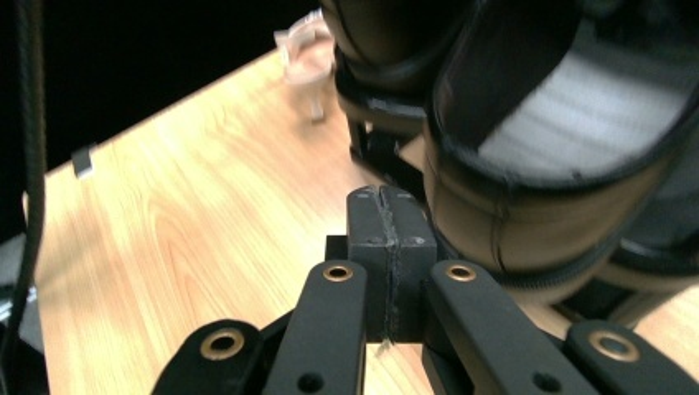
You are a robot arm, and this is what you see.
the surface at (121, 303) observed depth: 0.313 meters
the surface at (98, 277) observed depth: 0.334 meters
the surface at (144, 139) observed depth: 0.449 meters
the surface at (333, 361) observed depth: 0.051 meters
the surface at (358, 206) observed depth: 0.103 meters
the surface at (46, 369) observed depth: 0.290 meters
